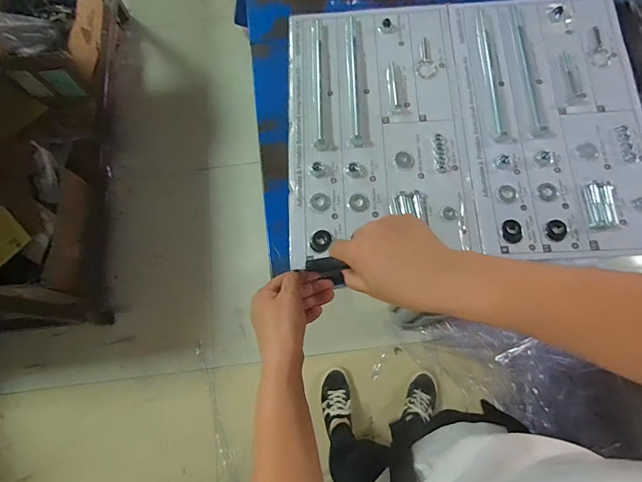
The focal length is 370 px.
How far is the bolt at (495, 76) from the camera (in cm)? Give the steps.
Edges: (481, 10), (503, 142)
Real size ≈ 19.3 cm
Apparent size = √((503 − 481)² + (142 − 10)²) = 134 px
Distance = focal length × real size ÷ apparent size = 370 × 19.3 ÷ 134 = 53.3 cm
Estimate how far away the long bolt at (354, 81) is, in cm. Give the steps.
Edges: (350, 16), (357, 147)
Real size ≈ 19.2 cm
Apparent size = √((357 − 350)² + (147 − 16)²) = 131 px
Distance = focal length × real size ÷ apparent size = 370 × 19.2 ÷ 131 = 54.2 cm
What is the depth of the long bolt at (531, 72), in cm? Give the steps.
Edges: (514, 6), (538, 138)
Real size ≈ 19.2 cm
Apparent size = √((538 − 514)² + (138 − 6)²) = 134 px
Distance = focal length × real size ÷ apparent size = 370 × 19.2 ÷ 134 = 53.0 cm
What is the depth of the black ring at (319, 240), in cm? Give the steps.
Edges: (327, 231), (314, 251)
Real size ≈ 3.1 cm
Apparent size = √((327 − 314)² + (251 − 231)²) = 24 px
Distance = focal length × real size ÷ apparent size = 370 × 3.1 ÷ 24 = 47.8 cm
